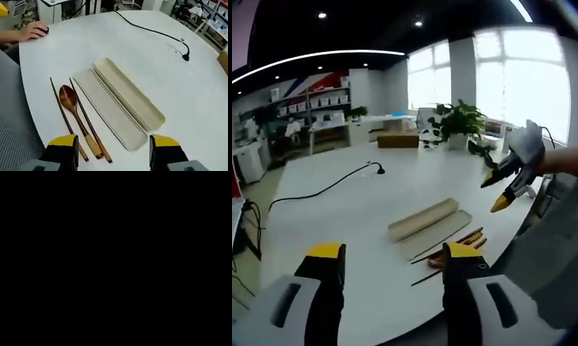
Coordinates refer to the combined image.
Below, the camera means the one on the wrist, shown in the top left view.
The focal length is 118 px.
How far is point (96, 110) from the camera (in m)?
0.27
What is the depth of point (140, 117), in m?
0.25
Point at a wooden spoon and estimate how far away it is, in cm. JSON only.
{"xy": [76, 118], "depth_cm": 24.0}
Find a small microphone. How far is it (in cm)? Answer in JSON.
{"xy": [184, 56], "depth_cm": 45.6}
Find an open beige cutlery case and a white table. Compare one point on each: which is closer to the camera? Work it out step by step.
Open beige cutlery case: pixel (119, 101), depth ≈ 28.4 cm
White table: pixel (177, 87), depth ≈ 34.3 cm
Comparison: 28.4 < 34.3
Closer to the camera: open beige cutlery case
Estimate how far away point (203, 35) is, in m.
3.17
